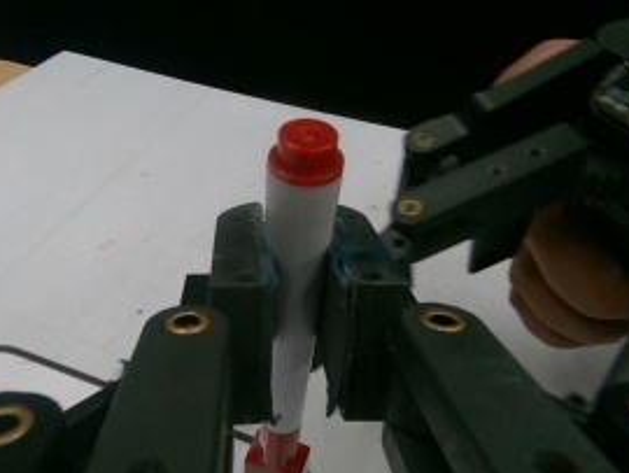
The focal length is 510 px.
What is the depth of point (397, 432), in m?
0.083
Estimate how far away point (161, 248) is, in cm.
28.2
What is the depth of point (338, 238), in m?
0.097
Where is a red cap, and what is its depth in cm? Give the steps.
Position in the image: (304, 157)
Opposite edges: (306, 119), (306, 185)
Size in pixels = 185 - 119 = 66 px
True size ~ 1.1 cm
Distance = focal length * true size / size in pixels = 510 * 1.1 / 66 = 8.5 cm
